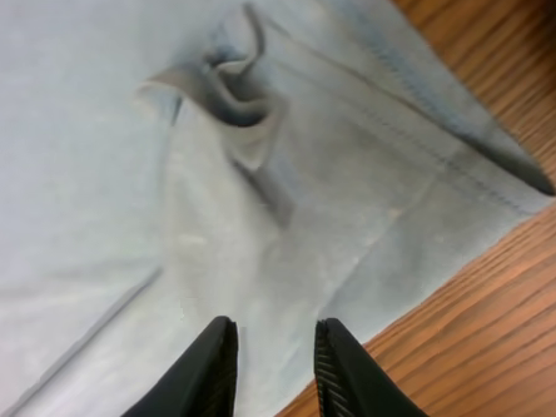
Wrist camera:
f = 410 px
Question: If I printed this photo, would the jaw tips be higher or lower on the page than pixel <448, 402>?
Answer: higher

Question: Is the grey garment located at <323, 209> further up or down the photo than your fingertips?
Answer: up

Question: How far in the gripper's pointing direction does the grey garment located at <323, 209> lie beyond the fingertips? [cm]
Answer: 8 cm

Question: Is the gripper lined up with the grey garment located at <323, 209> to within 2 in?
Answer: yes

